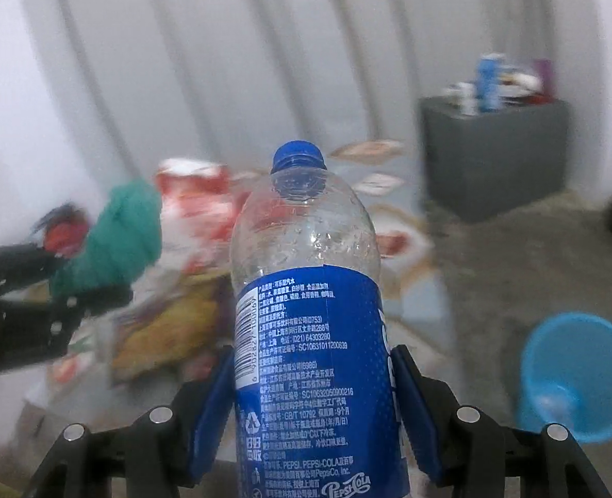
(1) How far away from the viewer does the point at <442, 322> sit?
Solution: Around 253 mm
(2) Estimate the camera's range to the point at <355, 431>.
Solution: Around 75 mm
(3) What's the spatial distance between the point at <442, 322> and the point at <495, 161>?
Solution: Around 920 mm
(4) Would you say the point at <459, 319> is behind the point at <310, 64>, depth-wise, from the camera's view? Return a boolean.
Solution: False
